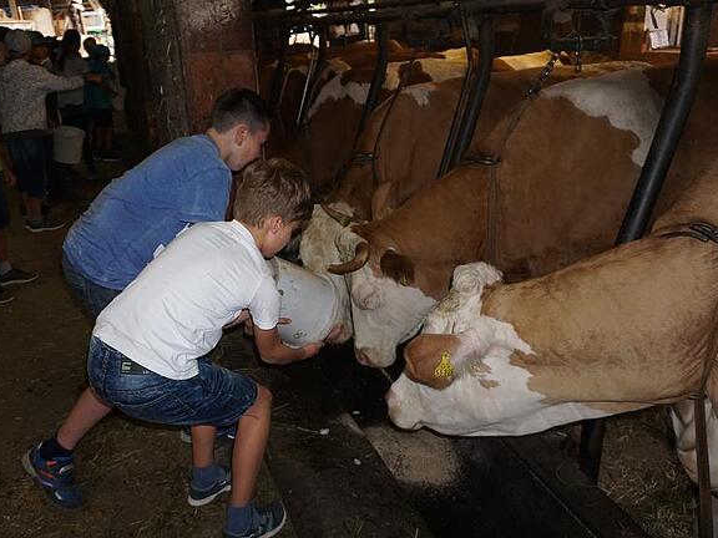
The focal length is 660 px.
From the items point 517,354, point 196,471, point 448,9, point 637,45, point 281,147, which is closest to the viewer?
point 517,354

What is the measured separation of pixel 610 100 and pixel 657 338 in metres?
1.77

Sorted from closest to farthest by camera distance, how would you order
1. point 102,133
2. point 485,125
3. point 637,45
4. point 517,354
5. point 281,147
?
1. point 517,354
2. point 485,125
3. point 281,147
4. point 637,45
5. point 102,133

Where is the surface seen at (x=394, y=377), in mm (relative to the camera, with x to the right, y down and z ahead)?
(208, 644, 3913)

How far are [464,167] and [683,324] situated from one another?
5.38 ft

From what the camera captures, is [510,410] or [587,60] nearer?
[510,410]

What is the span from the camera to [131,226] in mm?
2443

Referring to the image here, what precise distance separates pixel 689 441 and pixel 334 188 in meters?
3.13

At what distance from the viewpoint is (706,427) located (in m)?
2.04

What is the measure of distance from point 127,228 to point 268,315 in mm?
792

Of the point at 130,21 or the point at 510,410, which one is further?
the point at 130,21

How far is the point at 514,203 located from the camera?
331 cm

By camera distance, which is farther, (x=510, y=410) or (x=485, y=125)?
(x=485, y=125)

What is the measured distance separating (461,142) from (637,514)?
200cm

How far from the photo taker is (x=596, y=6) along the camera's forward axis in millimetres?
2432

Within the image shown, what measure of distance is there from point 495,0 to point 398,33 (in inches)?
302

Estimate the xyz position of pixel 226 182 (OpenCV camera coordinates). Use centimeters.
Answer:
(-48, -31, 236)

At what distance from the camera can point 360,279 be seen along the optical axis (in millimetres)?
3213

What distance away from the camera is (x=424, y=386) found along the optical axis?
2174 mm

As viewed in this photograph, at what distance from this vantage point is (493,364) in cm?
200

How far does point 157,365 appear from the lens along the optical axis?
1.95m

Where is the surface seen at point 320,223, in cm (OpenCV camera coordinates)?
(-22, -27, 386)

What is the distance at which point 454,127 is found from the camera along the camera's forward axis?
12.3 feet
